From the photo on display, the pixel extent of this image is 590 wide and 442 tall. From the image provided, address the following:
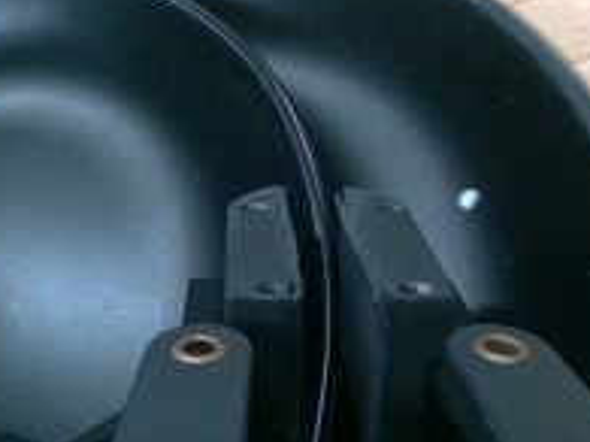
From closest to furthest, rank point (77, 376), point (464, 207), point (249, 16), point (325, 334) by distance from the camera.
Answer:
point (325, 334) → point (464, 207) → point (77, 376) → point (249, 16)

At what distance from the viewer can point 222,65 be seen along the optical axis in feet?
0.468

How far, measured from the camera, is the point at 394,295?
2.96 inches

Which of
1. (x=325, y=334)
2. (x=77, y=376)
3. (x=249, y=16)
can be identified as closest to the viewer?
(x=325, y=334)

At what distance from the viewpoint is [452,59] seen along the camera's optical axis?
13.2 cm

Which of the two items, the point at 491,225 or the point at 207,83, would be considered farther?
the point at 207,83

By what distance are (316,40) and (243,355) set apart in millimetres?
102

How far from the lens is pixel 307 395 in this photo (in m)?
0.086

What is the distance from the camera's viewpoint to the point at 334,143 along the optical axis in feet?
0.474

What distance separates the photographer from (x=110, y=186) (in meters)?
0.166

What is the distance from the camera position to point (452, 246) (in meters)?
0.114

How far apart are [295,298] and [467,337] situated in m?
0.019

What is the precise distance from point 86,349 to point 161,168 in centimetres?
4.7

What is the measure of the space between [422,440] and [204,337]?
0.096 feet

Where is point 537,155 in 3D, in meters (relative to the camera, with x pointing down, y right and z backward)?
(-0.011, 0.042, -0.117)

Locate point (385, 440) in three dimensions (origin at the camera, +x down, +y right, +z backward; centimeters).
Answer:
(2.6, 1.1, -7.9)

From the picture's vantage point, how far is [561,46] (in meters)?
0.162

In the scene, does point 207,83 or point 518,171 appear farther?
point 207,83

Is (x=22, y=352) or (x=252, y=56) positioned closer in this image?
(x=252, y=56)

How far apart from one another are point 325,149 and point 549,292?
64 mm

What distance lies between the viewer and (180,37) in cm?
15.5

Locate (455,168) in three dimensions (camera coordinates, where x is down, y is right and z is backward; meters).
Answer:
(-0.009, 0.028, -0.118)

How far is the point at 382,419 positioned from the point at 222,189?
0.253ft
